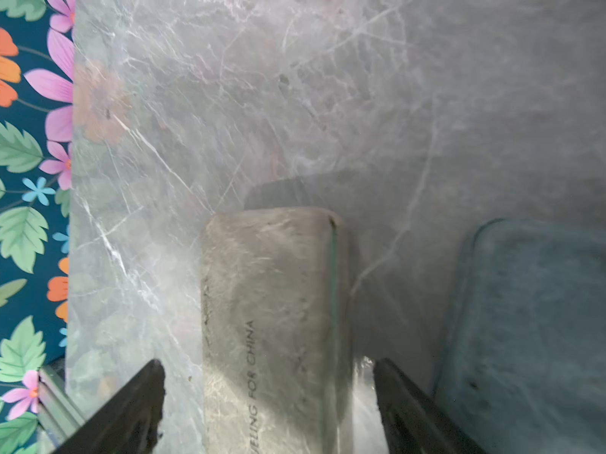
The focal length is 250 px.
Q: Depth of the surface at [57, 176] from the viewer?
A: Approx. 302 mm.
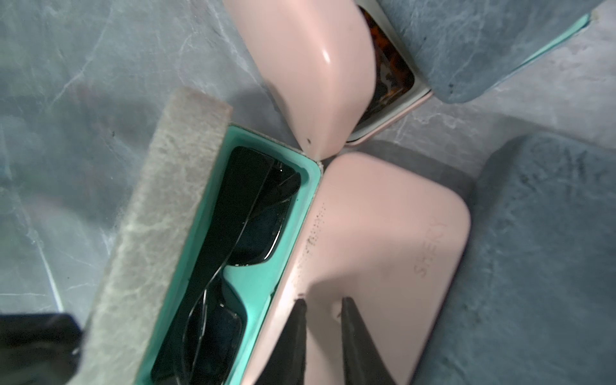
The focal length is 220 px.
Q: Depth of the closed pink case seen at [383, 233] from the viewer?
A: Approx. 92 mm.
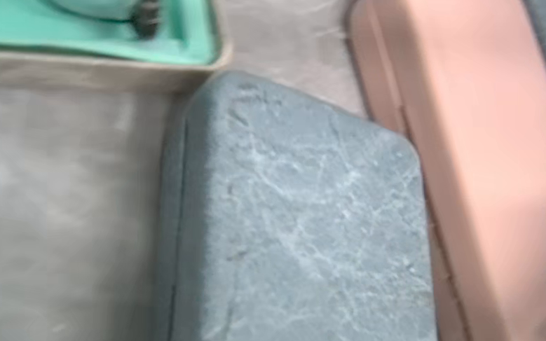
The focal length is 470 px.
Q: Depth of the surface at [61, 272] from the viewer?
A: Approx. 103 mm.
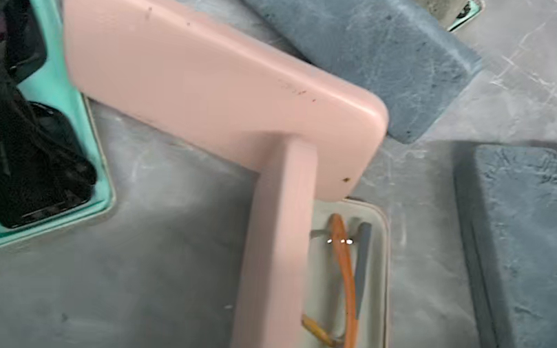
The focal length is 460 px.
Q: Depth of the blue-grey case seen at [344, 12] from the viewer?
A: Approx. 257 mm.
